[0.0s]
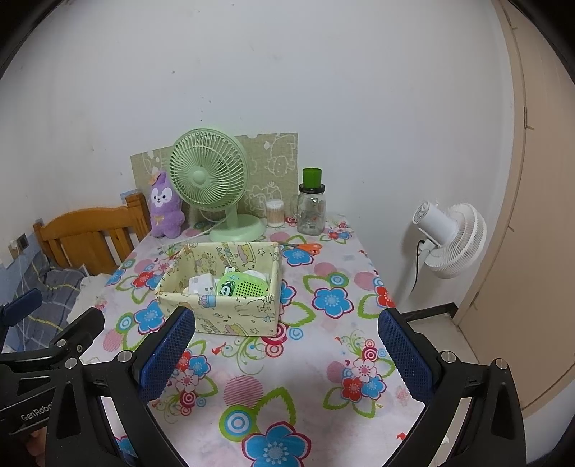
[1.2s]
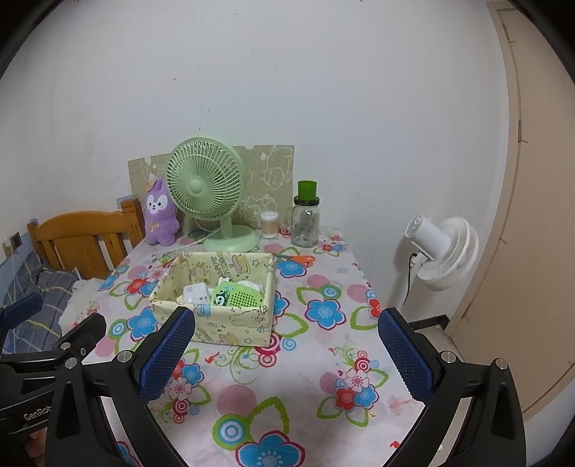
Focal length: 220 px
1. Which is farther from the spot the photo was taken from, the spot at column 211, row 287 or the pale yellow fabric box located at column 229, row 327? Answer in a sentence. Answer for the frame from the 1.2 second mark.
Looking at the spot at column 211, row 287 and the pale yellow fabric box located at column 229, row 327, the one further back is the spot at column 211, row 287.
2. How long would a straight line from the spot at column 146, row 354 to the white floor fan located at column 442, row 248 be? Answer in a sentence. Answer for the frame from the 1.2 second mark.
A straight line from the spot at column 146, row 354 to the white floor fan located at column 442, row 248 would be 81.4 centimetres long.
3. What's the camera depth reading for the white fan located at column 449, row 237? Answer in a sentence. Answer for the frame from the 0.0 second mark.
Seen from the camera, the white fan located at column 449, row 237 lies at a depth of 60.1 centimetres.
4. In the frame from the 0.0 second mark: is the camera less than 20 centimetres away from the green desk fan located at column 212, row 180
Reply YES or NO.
NO.
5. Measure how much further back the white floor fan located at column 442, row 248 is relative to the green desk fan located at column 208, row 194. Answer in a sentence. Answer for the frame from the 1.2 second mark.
The white floor fan located at column 442, row 248 is farther from the camera than the green desk fan located at column 208, row 194 by 14.0 centimetres.
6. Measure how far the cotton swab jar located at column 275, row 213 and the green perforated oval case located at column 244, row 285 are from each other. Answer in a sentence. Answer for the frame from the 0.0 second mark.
The distance from the cotton swab jar located at column 275, row 213 to the green perforated oval case located at column 244, row 285 is 35.5 centimetres.
